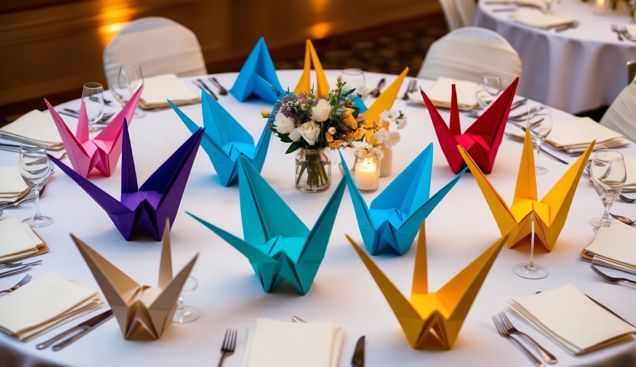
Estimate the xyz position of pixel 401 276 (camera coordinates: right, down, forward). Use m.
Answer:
(0.21, 0.24, 1.64)

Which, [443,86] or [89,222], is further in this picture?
[443,86]

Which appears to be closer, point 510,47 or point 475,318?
point 475,318

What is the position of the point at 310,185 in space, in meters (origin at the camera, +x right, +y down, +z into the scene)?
(-0.02, 0.01, 2.06)

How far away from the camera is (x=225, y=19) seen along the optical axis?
5965 millimetres

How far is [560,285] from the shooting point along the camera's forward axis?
161cm

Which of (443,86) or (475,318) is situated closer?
(475,318)

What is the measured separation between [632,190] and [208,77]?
193cm

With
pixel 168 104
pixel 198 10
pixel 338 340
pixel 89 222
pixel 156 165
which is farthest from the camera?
pixel 198 10

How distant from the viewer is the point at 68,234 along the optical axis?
1.77 meters

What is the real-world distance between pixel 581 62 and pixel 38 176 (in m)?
3.28

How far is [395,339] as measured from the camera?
55.4 inches

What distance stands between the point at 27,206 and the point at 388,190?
107 centimetres

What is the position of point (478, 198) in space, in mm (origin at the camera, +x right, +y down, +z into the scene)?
(512, 46, 2064)

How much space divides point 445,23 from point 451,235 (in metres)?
6.77

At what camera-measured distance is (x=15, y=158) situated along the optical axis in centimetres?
224

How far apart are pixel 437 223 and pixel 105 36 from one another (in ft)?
13.0

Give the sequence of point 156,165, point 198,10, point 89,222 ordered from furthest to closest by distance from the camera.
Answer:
point 198,10 > point 156,165 > point 89,222

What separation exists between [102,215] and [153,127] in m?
0.73

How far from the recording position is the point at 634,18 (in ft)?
14.4

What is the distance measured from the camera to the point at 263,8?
6.24 metres

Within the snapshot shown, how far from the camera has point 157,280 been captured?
160 cm

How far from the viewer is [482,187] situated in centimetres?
175
